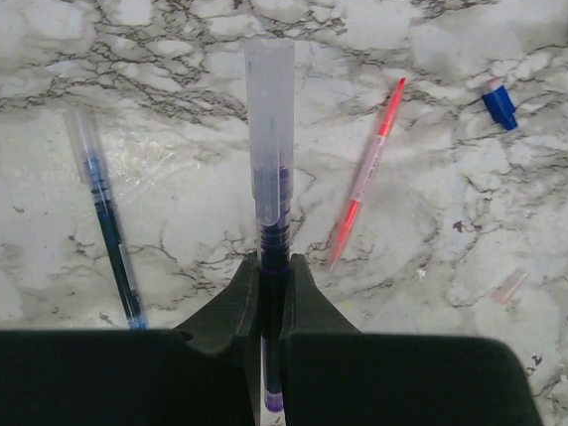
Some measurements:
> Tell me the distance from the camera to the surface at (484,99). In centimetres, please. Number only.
28.5
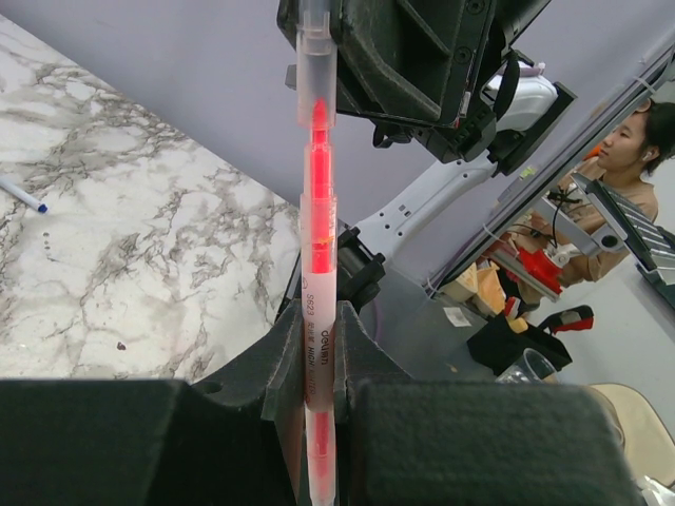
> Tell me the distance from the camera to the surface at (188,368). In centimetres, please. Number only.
43.5
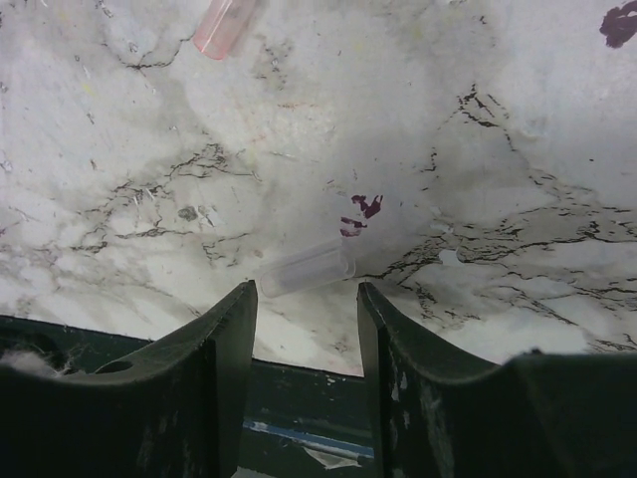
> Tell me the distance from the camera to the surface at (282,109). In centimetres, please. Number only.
12.4
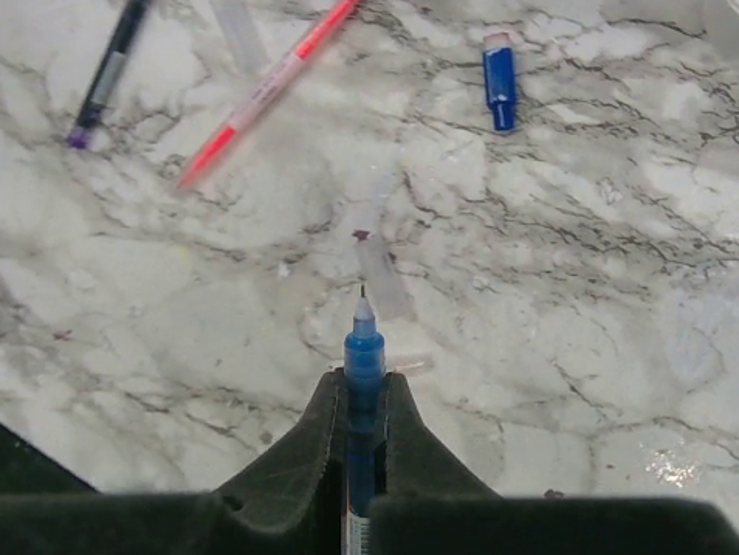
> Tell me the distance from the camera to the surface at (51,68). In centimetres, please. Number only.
35.7
